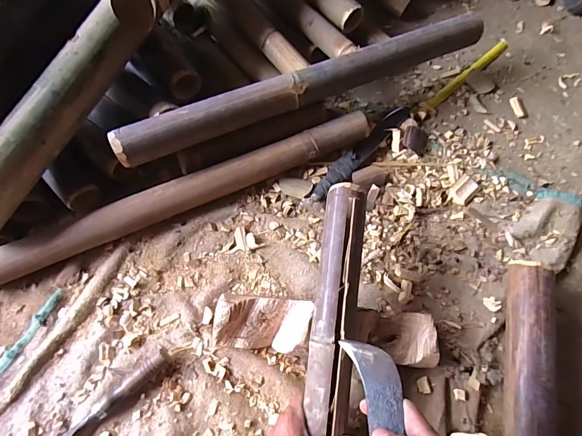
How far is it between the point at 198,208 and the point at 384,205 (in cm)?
31.3

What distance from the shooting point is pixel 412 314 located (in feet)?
1.67

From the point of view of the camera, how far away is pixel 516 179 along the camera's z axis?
2.068ft

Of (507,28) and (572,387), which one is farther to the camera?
(507,28)

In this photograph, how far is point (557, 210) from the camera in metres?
0.59

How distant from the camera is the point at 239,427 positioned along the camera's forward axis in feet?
1.58

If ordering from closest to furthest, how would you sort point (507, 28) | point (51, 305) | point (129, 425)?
point (129, 425) < point (51, 305) < point (507, 28)

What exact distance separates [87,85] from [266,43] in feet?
0.98

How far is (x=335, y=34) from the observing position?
63.8cm

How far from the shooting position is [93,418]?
18.53 inches

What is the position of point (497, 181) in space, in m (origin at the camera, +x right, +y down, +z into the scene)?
(0.361, -0.063, 0.628)

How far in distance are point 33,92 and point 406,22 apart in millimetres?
720

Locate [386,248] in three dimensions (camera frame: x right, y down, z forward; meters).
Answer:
(0.154, 0.049, 0.582)

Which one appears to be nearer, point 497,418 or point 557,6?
point 497,418

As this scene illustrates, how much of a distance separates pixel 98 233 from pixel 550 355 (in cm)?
64.4

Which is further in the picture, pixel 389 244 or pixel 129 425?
pixel 389 244

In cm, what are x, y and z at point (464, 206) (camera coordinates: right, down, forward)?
(29.6, -2.0, 61.2)

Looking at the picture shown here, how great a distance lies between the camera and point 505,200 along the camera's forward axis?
61.5cm

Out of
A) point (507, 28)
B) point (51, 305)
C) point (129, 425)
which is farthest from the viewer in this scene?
point (507, 28)

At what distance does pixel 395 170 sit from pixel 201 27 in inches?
17.86

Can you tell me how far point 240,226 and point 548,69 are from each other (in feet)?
2.30

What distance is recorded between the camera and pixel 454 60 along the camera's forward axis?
742mm

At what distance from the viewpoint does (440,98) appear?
2.315ft
